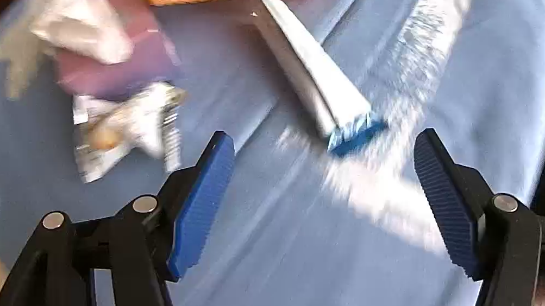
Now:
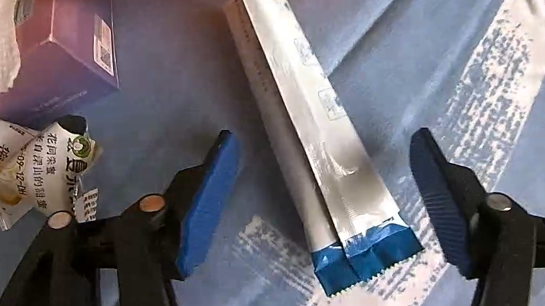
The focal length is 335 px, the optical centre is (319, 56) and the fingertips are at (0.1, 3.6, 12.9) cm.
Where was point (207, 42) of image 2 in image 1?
[241, 38]
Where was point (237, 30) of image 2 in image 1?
[262, 26]
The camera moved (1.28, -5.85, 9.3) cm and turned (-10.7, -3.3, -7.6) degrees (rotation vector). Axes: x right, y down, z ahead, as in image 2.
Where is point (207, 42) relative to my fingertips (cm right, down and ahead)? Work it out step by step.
In image 1: (241, 38)
Lens distortion: small
With the camera's turn undone = (241, 38) rotated by (10.7, 3.3, 7.6) degrees = (266, -35)
Parallax in y = -35 - 42 = -77 px
Pixels from centre = -35 - 56 = -91 px
Depth = (focal length * move down - pixels from centre * move ahead) / parallax = (335 * (-5.85) - (-91) * 9.3) / (-77) = (-1959.75 - (-846.3)) / (-77) = -1113.45 / (-77) = 14.5 cm
Right of the camera ~ -5.0 cm
Down from the camera ~ -0.6 cm
From the fingertips = (right, down, depth) - fingertips = (-5.0, -0.6, 14.5) - (0.1, 3.6, 12.9) = (-5.1, -4.2, 1.6) cm
Between the fingers? no
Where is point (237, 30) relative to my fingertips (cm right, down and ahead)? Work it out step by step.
In image 1: (262, 26)
Lens distortion: small
With the camera's turn undone = (262, 26) rotated by (10.7, 3.3, 7.6) degrees = (289, -45)
Parallax in y = -45 - 30 = -75 px
Pixels from centre = -45 - 56 = -101 px
Depth = (focal length * move down - pixels from centre * move ahead) / parallax = (335 * (-5.85) - (-101) * 9.3) / (-75) = (-1959.75 - (-939.3)) / (-75) = -1020.45 / (-75) = 13.6 cm
Right of the camera = (x - centre x) * depth / focal length = (237 - 319) * 13.6 / 335 = -3.3 cm
Down from the camera = (y - centre y) * depth / focal length = (30 - 56) * 13.6 / 335 = -1.1 cm
From the fingertips = (right, down, depth) - fingertips = (-3.3, -1.1, 13.6) - (0.1, 3.6, 12.9) = (-3.4, -4.7, 0.7) cm
Between the fingers? no
